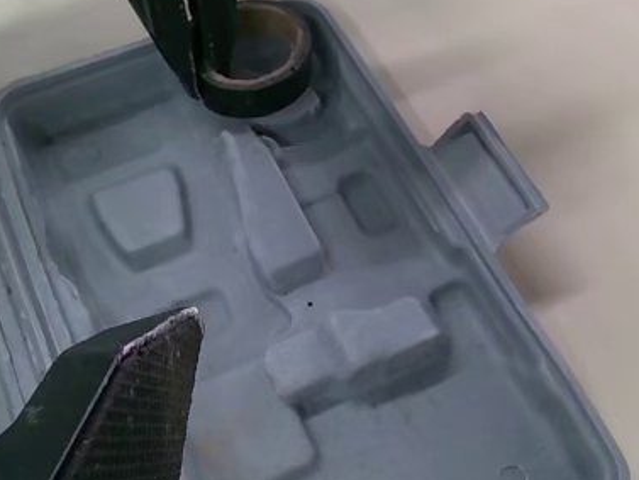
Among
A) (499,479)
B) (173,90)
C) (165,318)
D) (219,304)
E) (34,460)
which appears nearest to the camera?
(34,460)

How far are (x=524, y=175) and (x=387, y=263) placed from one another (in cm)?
4.9

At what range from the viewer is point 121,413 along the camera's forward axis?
0.074m

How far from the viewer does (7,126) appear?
0.730 ft

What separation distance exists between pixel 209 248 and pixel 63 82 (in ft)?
0.240

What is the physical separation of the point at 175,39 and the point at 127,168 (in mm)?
47

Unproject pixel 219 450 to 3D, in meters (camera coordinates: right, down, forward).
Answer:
(-0.027, 0.057, 0.181)

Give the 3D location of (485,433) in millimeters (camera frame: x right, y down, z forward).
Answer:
(47, 54, 182)

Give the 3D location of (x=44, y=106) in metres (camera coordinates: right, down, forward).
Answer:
(-0.089, -0.043, 0.227)

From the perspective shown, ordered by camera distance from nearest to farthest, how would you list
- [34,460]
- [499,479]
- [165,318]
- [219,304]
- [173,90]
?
[34,460] < [165,318] < [499,479] < [219,304] < [173,90]

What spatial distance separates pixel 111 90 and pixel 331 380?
12.5 centimetres

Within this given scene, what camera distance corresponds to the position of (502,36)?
260mm

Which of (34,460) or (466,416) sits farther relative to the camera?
(466,416)

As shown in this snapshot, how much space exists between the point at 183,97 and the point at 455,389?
5.34 inches

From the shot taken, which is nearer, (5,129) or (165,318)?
(165,318)

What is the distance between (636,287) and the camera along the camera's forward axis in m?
0.205

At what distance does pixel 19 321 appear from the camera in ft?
0.616

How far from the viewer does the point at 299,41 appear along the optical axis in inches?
8.90

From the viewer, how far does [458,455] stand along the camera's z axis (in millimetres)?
180

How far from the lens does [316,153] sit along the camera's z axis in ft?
0.744

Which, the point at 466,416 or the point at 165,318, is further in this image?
the point at 466,416

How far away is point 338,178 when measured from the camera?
0.222 metres

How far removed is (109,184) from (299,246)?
0.068m
